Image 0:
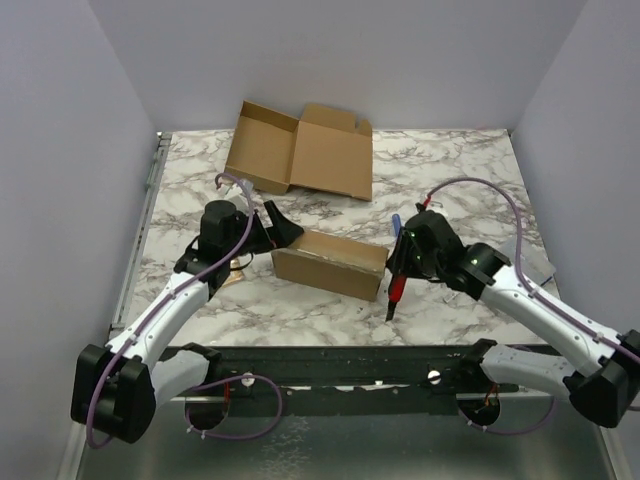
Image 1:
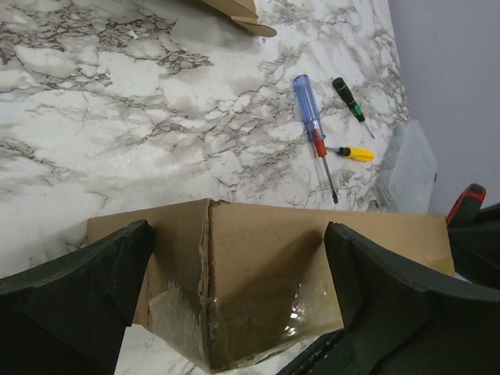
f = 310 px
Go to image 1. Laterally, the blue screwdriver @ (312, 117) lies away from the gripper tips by 94 millimetres right.
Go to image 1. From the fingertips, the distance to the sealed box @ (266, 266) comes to 26 millimetres.
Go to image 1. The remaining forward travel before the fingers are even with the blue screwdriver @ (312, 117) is 284 millimetres.
